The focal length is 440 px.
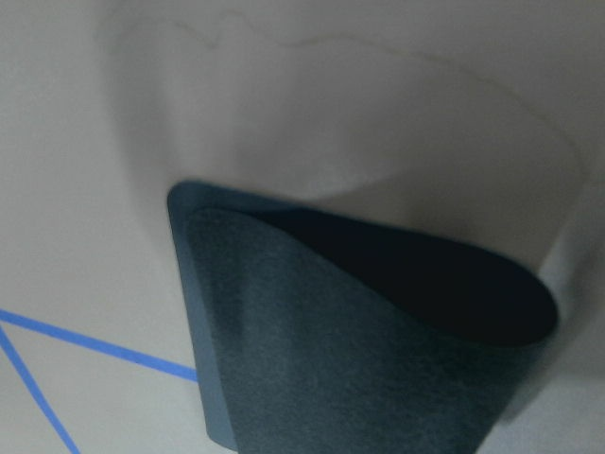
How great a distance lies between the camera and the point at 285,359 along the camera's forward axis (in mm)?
139

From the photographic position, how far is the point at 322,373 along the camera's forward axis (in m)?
0.133

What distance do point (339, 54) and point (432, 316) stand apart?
2.47 inches

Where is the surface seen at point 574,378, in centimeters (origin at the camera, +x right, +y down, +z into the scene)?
(7.5, 4.2, 12.0)

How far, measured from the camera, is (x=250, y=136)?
0.336ft

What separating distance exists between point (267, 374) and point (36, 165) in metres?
0.099

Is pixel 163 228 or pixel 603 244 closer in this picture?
pixel 603 244

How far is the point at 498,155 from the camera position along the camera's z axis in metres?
0.088

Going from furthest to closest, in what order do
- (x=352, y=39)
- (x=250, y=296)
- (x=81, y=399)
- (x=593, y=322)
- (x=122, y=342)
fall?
(x=81, y=399) > (x=122, y=342) > (x=250, y=296) > (x=593, y=322) > (x=352, y=39)

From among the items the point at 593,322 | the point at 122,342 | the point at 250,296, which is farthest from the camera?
the point at 122,342

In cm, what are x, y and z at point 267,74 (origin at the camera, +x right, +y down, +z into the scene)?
(-0.7, -3.2, 9.2)

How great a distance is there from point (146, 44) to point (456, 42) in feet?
0.212

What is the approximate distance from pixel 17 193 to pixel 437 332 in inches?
5.36

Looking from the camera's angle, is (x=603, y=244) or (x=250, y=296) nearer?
(x=603, y=244)

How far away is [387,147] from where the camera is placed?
0.308 feet

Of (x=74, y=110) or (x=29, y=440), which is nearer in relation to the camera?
(x=74, y=110)

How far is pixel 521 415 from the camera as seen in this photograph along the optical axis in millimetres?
136

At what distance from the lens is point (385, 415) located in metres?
0.127

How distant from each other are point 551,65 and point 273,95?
0.053m

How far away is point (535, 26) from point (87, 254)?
14.6cm

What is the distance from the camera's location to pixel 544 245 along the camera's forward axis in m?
0.097

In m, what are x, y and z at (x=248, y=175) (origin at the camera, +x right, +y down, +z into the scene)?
(-0.014, -0.013, 0.110)

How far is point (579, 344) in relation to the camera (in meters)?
0.112
